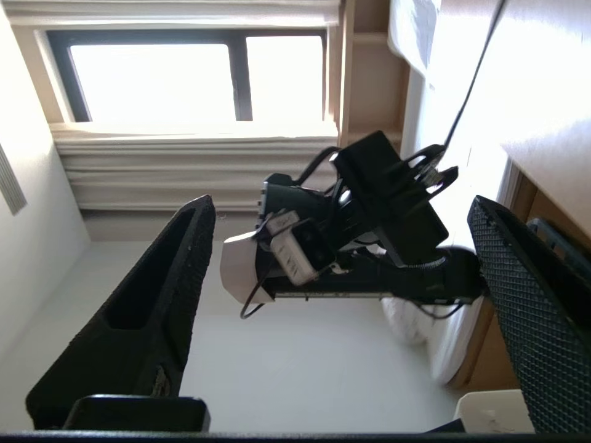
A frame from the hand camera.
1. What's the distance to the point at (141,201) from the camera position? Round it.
The camera is 276 centimeters from the point at (141,201).
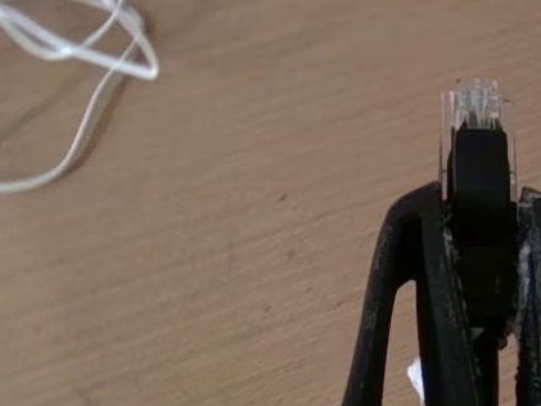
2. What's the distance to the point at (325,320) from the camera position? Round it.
The camera is 31 centimeters from the point at (325,320).
